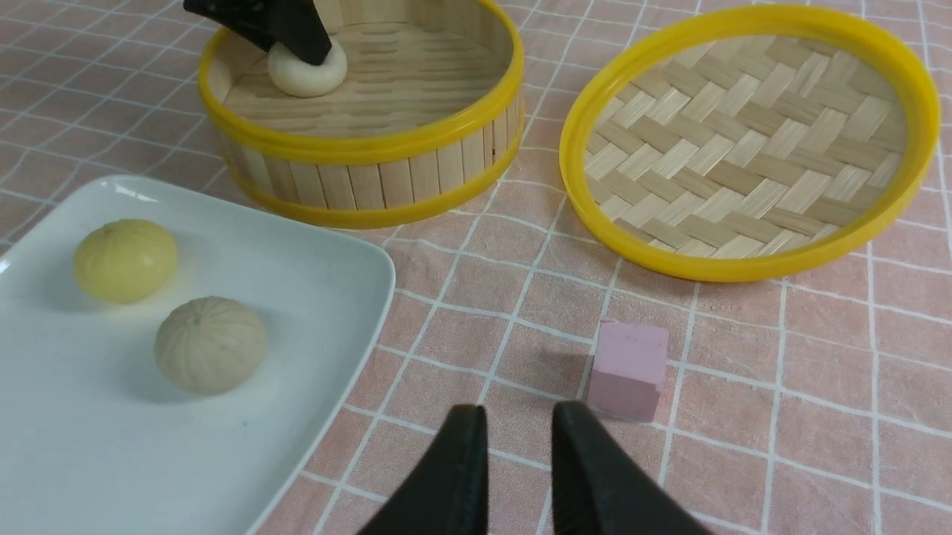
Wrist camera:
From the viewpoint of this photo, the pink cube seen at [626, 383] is 32.5cm away.
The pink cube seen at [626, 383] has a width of 3.4cm.
